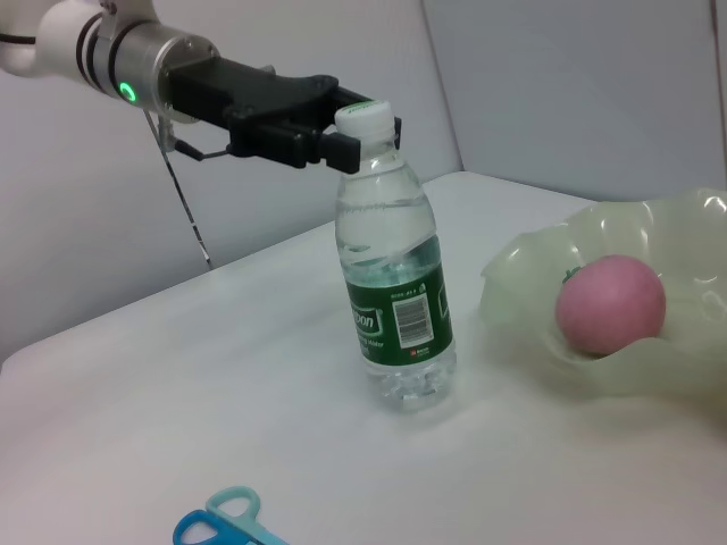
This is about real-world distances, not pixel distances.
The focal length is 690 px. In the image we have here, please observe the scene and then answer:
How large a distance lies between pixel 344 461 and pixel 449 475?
0.231 feet

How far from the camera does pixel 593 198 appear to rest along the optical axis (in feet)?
2.301

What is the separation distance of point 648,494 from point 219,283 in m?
0.537

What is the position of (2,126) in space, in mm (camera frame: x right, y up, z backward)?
(-380, 152, -717)

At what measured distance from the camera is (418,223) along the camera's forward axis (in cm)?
40.0

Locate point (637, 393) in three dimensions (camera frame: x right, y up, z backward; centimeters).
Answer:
(15.5, -7.0, -40.4)

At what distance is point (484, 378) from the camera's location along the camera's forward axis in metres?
0.463

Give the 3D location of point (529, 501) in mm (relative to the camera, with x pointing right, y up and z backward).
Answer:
(81, -116, -353)

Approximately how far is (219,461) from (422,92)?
570 millimetres

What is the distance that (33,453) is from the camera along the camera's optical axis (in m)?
0.538

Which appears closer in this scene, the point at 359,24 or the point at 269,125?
the point at 269,125

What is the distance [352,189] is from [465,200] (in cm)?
42.9

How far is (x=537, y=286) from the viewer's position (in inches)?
19.60

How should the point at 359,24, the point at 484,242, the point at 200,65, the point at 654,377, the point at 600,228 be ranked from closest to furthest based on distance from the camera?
the point at 654,377
the point at 200,65
the point at 600,228
the point at 484,242
the point at 359,24

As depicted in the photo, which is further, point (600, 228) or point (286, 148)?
point (600, 228)

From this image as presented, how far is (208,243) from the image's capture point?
0.836 m

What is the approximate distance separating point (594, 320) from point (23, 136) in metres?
0.611

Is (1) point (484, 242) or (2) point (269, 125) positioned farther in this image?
(1) point (484, 242)

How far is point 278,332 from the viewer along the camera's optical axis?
2.016 feet

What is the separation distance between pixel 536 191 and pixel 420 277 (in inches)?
15.78

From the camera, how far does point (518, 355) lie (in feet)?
1.562

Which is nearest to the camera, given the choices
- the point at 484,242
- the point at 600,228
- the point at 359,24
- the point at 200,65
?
the point at 200,65

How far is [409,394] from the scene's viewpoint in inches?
17.76
